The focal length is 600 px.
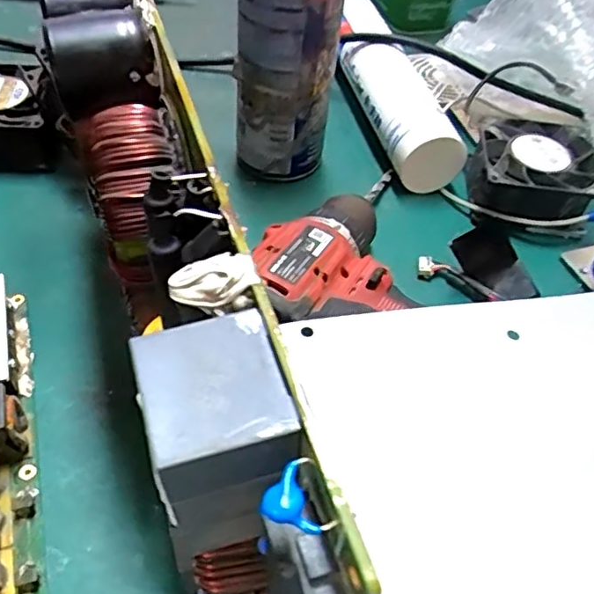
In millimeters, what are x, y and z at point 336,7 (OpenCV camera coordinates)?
(23, -171, 363)

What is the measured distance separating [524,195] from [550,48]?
11.7 centimetres

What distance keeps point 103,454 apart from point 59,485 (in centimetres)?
2.5

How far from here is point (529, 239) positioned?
1.406 feet

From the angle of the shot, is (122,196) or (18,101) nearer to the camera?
(122,196)

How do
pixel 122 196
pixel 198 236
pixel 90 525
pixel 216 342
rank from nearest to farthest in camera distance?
1. pixel 216 342
2. pixel 198 236
3. pixel 122 196
4. pixel 90 525

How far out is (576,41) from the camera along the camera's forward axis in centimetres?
41.1

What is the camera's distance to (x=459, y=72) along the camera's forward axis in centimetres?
51.7

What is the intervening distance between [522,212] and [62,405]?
32.1cm

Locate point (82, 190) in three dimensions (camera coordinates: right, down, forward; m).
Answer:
(-0.153, -0.076, 0.424)

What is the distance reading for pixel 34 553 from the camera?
0.855ft

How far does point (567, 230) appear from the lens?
42.6cm

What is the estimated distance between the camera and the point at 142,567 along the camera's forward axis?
0.866 feet

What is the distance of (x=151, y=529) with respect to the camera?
27.5 cm

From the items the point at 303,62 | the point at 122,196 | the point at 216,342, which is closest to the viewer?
the point at 216,342

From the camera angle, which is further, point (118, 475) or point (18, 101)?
point (18, 101)

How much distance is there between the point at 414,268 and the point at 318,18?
0.536 feet

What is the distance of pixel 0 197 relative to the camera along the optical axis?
1.364ft

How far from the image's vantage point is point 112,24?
7.05 inches

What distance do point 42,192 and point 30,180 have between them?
0.015 meters

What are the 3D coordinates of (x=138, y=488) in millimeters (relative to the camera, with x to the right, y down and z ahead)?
(-77, 94, 287)

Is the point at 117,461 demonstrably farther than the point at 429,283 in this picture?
No

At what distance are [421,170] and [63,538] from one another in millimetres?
324
